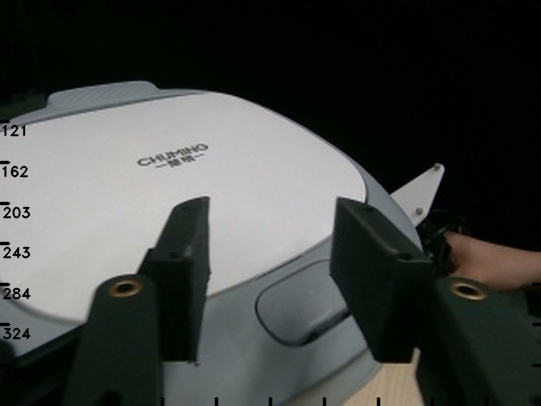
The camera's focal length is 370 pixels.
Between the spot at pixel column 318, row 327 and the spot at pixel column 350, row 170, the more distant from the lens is the spot at pixel column 350, row 170.
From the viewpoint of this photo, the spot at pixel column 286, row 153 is 201 mm away.
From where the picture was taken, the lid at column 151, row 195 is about 154 mm away.
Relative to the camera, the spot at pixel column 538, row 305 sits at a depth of 416 mm.
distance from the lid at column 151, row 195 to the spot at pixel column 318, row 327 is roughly 87 mm
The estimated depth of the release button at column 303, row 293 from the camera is 124 mm.
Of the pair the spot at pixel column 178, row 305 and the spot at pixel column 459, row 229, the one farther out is the spot at pixel column 459, row 229.
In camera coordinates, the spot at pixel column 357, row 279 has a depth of 89 mm.
